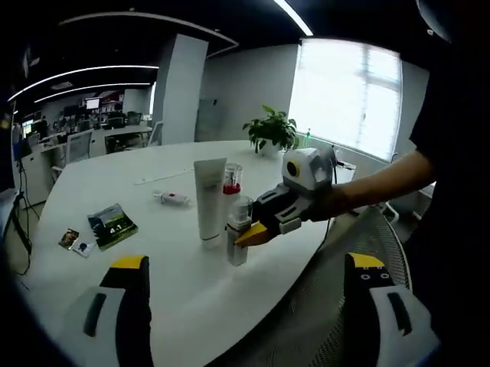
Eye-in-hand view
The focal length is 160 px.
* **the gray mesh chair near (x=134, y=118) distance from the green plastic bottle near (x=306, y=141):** 139.8 inches.
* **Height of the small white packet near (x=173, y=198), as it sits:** 1.2 inches.
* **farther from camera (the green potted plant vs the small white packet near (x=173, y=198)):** The green potted plant.
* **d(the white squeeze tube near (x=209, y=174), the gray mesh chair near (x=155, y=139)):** 78.7 inches.
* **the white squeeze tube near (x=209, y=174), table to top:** 7.2 inches.
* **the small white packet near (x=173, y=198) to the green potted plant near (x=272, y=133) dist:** 32.0 inches.
